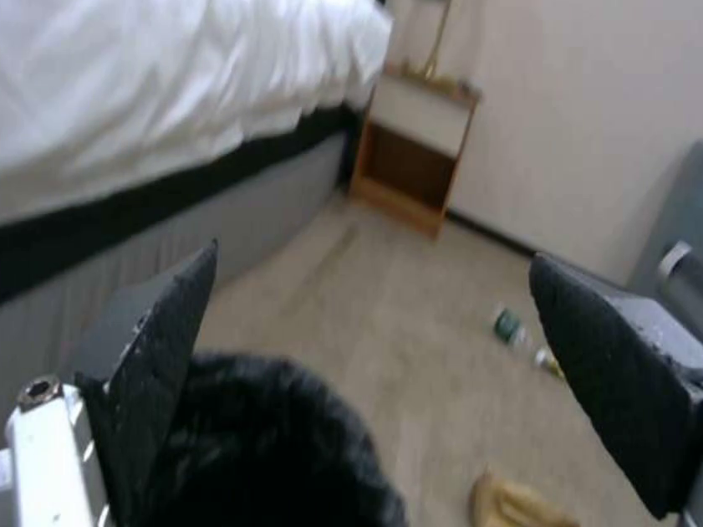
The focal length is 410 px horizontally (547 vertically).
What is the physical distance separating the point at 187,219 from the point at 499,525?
683mm

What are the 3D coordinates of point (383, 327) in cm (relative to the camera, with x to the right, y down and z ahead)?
(8.4, 12.4, 106.5)

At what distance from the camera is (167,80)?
0.544m

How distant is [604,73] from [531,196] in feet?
1.470

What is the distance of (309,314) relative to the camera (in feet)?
3.297

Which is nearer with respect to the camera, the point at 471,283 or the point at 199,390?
the point at 199,390

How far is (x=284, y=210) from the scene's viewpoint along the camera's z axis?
1.164 metres

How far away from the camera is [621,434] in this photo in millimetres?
100

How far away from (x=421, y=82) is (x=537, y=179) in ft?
2.178

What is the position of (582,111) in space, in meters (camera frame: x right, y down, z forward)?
(0.959, -0.473, 1.710)

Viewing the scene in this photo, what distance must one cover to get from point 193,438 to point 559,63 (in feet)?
5.968

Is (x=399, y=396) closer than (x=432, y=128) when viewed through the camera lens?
Yes

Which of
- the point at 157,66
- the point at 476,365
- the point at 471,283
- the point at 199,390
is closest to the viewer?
the point at 199,390

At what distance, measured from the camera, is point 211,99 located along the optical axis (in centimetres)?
64.8

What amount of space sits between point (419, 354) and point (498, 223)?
3.452 feet

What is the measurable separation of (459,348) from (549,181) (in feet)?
3.279

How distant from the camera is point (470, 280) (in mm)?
1479

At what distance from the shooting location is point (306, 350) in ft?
2.937

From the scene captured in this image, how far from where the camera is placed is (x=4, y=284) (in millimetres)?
454

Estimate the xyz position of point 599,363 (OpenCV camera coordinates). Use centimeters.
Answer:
(6.4, 1.9, 10.6)

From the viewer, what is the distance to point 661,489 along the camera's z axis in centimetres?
8.9

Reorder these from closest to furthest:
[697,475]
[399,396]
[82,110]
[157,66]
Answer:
[697,475]
[82,110]
[157,66]
[399,396]

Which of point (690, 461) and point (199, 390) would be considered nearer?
point (690, 461)
